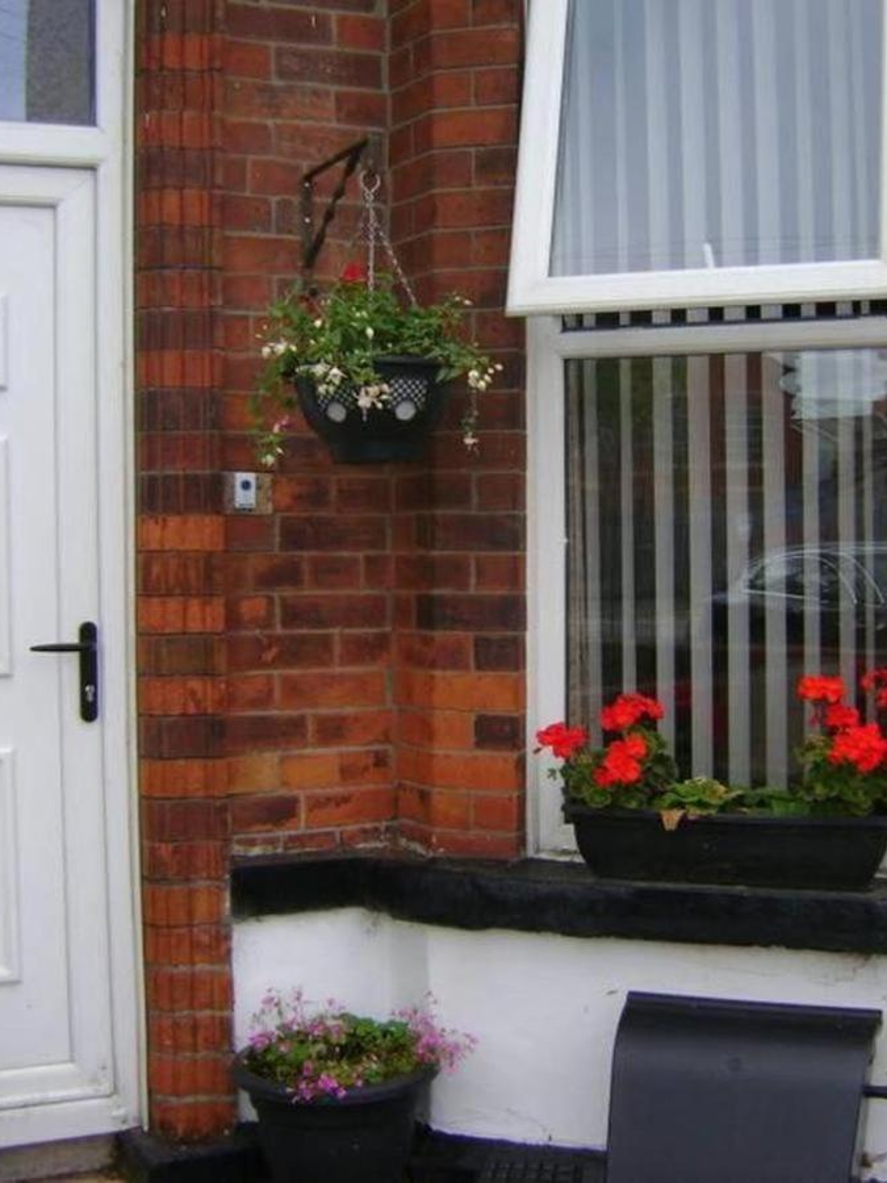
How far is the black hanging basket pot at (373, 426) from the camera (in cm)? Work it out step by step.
Edge pixels: (296, 396), (444, 396)
Real size ≈ 32.2 cm
Size in pixels = 444 - 296 = 148 px
Focal length ≈ 1720 px
Depth = focal length × real size / size in pixels = 1720 × 32.2 / 148 = 374.2 cm
